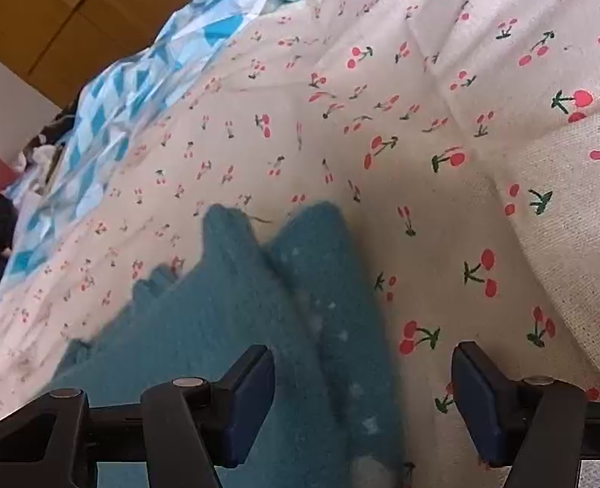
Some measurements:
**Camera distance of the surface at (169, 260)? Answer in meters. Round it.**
0.36 meters.

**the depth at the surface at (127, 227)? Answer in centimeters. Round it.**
44 centimeters.

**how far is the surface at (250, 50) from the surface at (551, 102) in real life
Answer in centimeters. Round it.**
35 centimeters.

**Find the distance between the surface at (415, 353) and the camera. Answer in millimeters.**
169 millimeters.

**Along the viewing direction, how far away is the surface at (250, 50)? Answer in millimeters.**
464 millimeters.

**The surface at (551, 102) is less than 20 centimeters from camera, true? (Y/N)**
Y.

